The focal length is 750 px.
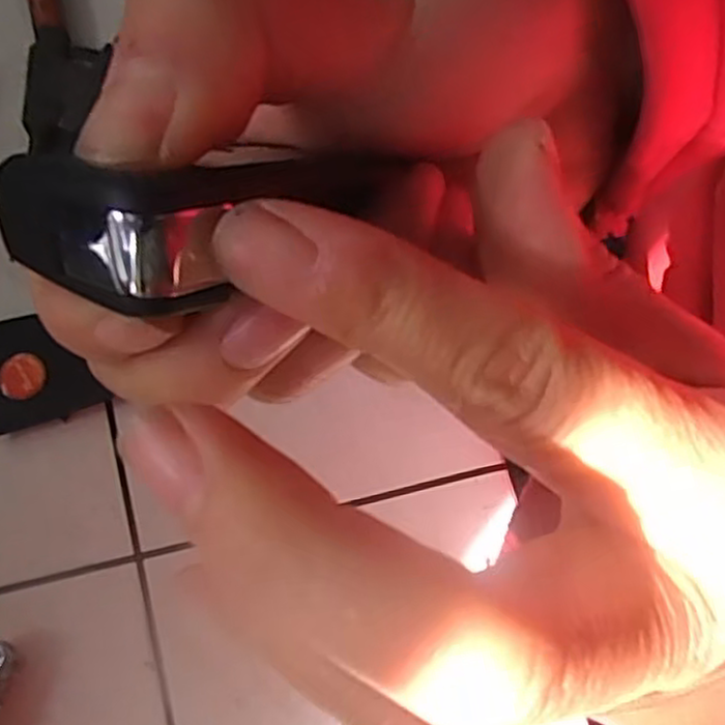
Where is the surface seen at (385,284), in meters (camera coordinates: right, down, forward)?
(0.003, -0.009, 0.096)

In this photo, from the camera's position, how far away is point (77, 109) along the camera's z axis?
0.232 meters

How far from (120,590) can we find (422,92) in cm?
14.4

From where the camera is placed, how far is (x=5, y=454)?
0.199m

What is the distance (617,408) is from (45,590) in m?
0.159

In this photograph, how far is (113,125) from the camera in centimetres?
9.3

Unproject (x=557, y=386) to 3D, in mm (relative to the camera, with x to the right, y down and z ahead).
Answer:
(25, 3, 98)

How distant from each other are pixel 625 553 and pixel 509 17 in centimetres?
8.5

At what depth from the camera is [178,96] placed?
0.307ft

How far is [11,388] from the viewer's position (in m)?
0.200

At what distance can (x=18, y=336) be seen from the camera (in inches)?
8.20

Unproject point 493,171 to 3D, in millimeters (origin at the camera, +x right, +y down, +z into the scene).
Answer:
(19, -27, 116)

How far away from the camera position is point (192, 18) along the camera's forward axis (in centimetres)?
9.2

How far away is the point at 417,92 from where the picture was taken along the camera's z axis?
0.387 feet

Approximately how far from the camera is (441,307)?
0.321 feet
